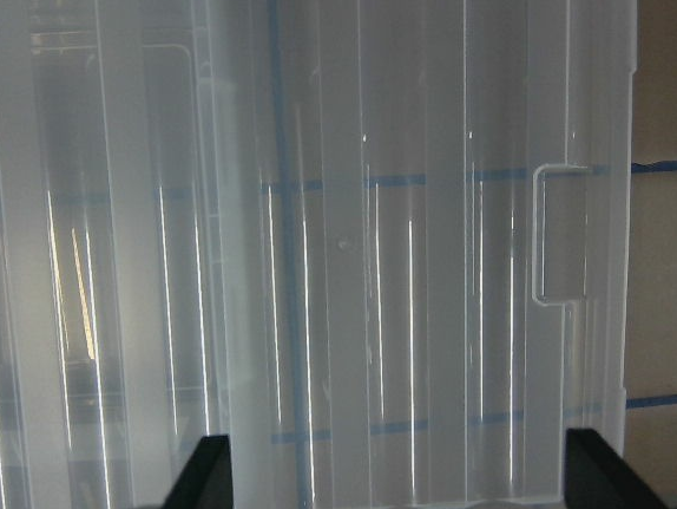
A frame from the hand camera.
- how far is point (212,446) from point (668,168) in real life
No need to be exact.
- Roughly 54 cm
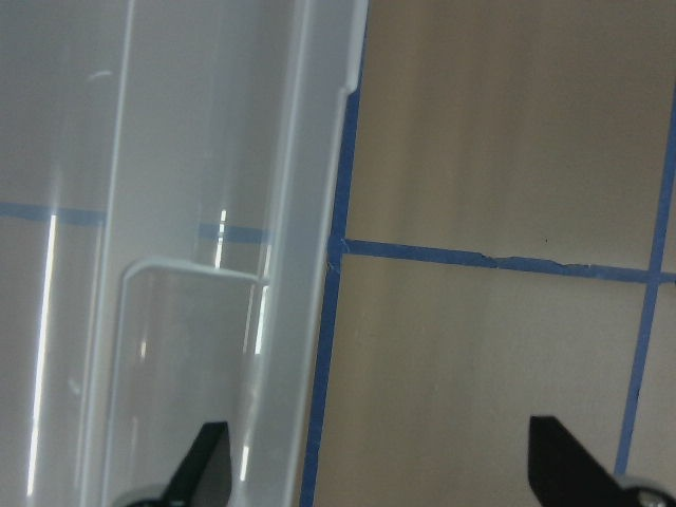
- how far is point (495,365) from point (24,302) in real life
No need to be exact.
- Roughly 32 cm
